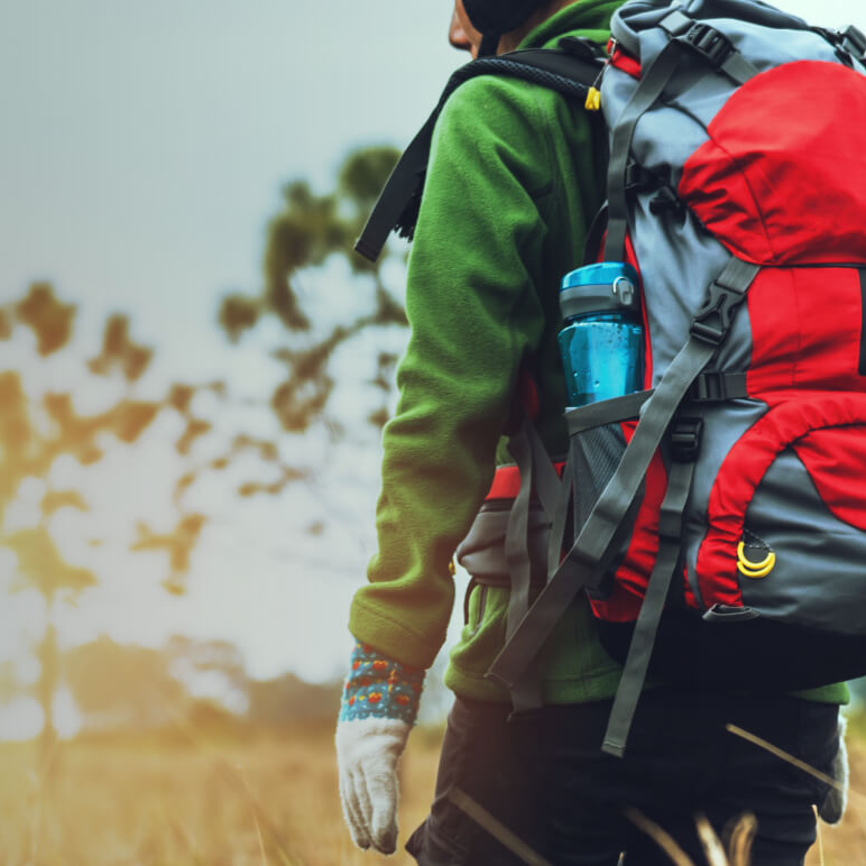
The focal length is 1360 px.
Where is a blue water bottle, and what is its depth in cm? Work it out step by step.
Pixel: (601, 333)
Edges: (600, 264), (601, 399)
Span in the image = √((601 − 600)² + (399 − 264)²) = 135 px
Physical span ≈ 12.9 cm
Distance from the camera = focal length × physical span / span in the image = 1360 × 12.9 / 135 = 130.0 cm
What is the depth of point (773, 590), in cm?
121.3
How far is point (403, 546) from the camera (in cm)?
139.7
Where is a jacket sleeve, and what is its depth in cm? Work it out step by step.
Pixel: (457, 358)
Edges: (398, 655), (510, 83)
Span in the image = √((510 − 398)² + (655 − 83)²) = 583 px
Physical span ≈ 59.0 cm
Distance from the camera = focal length × physical span / span in the image = 1360 × 59.0 / 583 = 137.6 cm
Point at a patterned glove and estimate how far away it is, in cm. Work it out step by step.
Pixel: (374, 743)
Edges: (367, 847), (381, 655)
Span in the image = √((381 − 367)² + (847 − 655)²) = 193 px
Physical span ≈ 19.7 cm
Distance from the camera = focal length × physical span / span in the image = 1360 × 19.7 / 193 = 138.8 cm
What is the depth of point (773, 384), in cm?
126.6
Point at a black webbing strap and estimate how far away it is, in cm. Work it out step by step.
Pixel: (623, 478)
Edges: (506, 687), (746, 264)
Span in the image = √((746 − 506)² + (687 − 264)²) = 486 px
Physical span ≈ 44.9 cm
Distance from the camera = focal length × physical span / span in the image = 1360 × 44.9 / 486 = 125.6 cm
